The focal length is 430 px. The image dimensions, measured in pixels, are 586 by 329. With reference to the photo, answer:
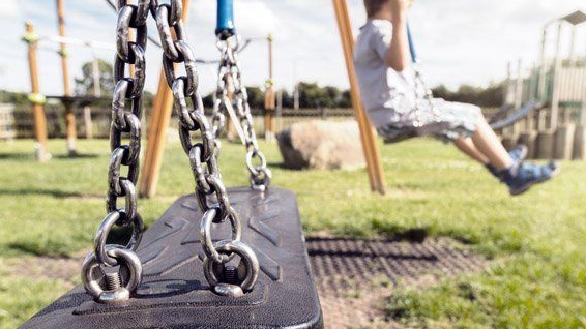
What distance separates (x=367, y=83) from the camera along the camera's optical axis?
2553 millimetres

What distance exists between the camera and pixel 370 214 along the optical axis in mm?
3404

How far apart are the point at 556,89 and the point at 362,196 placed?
22.0ft

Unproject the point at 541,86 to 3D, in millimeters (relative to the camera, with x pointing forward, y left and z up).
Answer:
(9116, -5492, 1725)

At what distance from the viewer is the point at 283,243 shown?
46.0 inches

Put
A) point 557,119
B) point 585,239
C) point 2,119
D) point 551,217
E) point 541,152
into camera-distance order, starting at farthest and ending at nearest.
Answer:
point 2,119 > point 557,119 > point 541,152 > point 551,217 > point 585,239

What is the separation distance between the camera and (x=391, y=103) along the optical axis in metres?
2.47

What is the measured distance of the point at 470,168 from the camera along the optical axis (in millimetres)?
6532

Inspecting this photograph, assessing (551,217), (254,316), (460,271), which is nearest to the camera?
(254,316)

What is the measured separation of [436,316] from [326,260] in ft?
2.64

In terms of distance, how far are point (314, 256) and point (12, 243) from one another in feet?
6.43

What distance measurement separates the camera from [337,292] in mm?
2076

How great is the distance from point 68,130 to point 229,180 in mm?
4313

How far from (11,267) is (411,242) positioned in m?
2.37

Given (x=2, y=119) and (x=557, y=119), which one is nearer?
(x=557, y=119)

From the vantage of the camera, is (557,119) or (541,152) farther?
(557,119)

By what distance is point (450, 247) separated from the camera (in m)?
2.67

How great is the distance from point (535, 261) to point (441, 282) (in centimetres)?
67

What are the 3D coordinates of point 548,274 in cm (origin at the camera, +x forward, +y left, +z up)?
(217, -131, -56)

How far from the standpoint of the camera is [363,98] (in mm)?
2609

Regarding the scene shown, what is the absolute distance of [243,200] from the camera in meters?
1.78

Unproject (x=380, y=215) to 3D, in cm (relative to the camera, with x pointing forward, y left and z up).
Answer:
(335, -69, -40)

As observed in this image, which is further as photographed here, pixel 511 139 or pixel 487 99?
pixel 487 99
